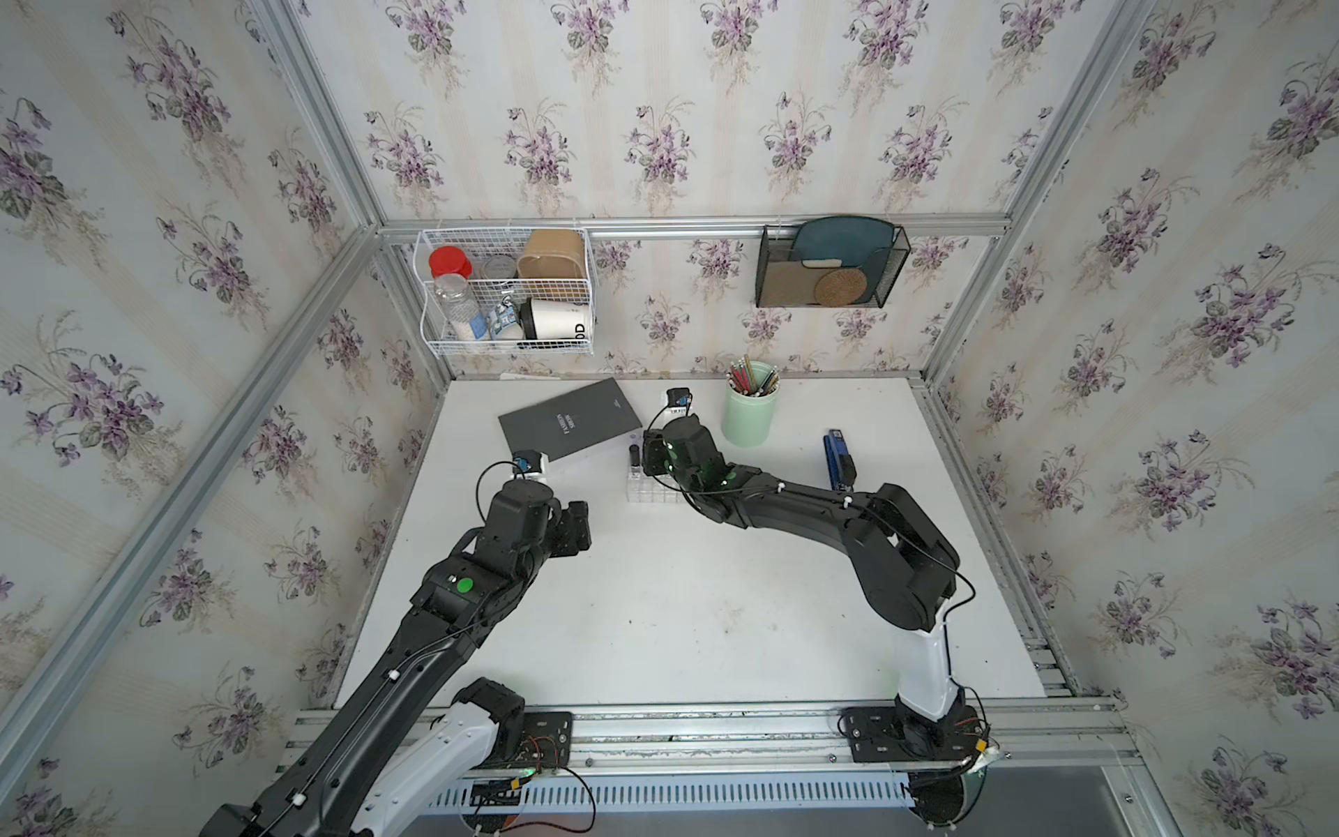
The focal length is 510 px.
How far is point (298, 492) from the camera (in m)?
0.789
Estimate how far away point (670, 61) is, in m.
0.794
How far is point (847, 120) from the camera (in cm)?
85.7
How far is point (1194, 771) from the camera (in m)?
0.667
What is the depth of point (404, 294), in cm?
104.0
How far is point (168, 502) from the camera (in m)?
0.559
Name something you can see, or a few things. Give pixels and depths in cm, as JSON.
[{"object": "red lid jar", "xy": [443, 259], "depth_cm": 93.0}, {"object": "white wire basket", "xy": [519, 288], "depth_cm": 94.5}, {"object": "green pen cup", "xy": [753, 392], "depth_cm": 98.1}, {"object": "clear plastic bottle", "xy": [459, 311], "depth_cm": 92.9}, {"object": "dark grey book", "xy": [515, 425], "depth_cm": 109.6}, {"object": "round cork coaster", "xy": [835, 289], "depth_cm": 99.4}]
